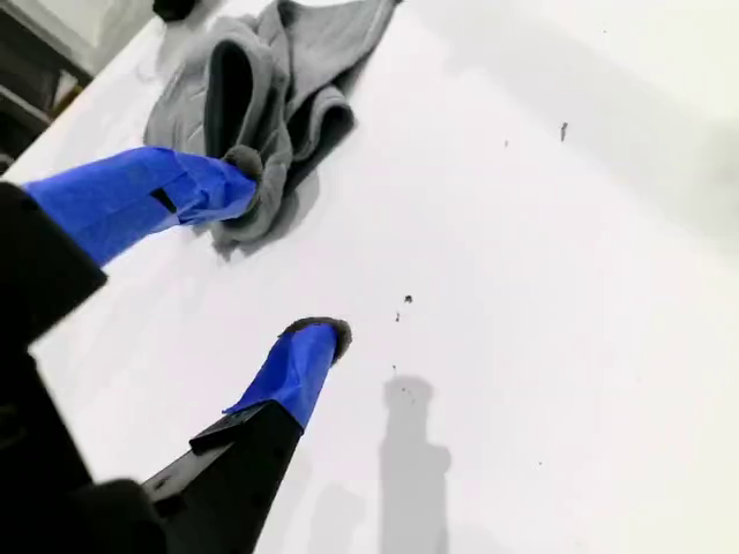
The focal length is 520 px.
The camera sees pixel (453,447) at a depth of 17.5 centimetres.
The camera sees pixel (716,125) at a depth of 17.3 centimetres.
The camera sees pixel (435,342) at a depth of 19.8 centimetres.
